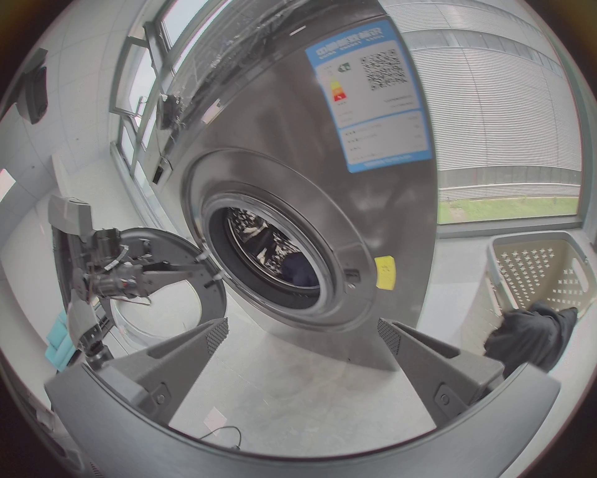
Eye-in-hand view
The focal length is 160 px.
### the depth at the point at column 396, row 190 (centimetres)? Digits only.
11.9

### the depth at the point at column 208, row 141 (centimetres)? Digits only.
17.7

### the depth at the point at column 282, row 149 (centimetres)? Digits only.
14.5

